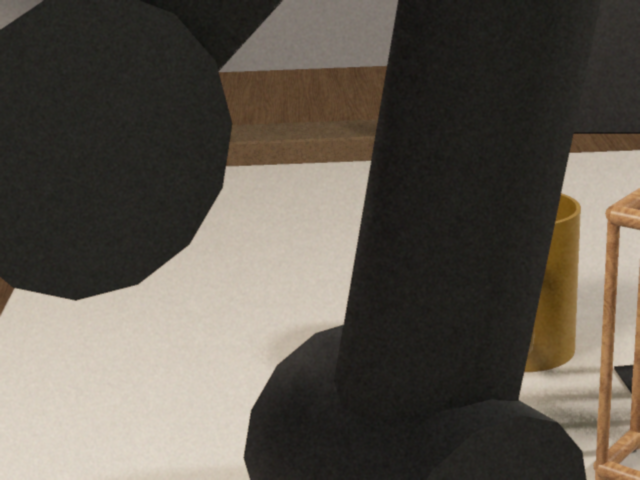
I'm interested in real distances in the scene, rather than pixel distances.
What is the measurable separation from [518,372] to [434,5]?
128 millimetres

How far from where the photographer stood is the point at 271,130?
228.5 cm

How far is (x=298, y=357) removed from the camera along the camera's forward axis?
18.75 inches

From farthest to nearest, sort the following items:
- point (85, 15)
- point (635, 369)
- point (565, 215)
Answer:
point (565, 215) > point (635, 369) > point (85, 15)

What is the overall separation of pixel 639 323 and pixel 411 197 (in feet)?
1.358

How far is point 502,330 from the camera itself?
0.424 meters

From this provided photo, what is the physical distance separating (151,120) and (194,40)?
0.025 metres

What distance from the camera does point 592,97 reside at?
1.884 meters

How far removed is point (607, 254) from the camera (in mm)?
734

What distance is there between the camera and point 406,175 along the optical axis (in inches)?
16.39

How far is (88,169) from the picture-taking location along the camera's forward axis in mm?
350

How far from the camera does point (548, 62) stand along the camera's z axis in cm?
40.2

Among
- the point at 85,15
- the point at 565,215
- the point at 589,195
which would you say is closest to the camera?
the point at 85,15

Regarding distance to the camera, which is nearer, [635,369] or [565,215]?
[635,369]

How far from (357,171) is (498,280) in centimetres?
96.4

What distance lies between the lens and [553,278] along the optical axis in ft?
2.974

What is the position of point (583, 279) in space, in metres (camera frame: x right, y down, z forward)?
(0.222, 0.033, 1.084)

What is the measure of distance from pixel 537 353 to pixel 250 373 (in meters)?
0.209

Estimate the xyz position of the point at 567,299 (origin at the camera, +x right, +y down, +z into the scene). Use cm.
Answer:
(17.7, 4.3, 92.1)

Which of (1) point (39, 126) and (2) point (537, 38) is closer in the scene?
(1) point (39, 126)

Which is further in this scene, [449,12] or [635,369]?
[635,369]

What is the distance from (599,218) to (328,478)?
832mm

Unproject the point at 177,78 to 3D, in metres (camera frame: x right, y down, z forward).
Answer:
(-0.040, -0.045, 0.358)
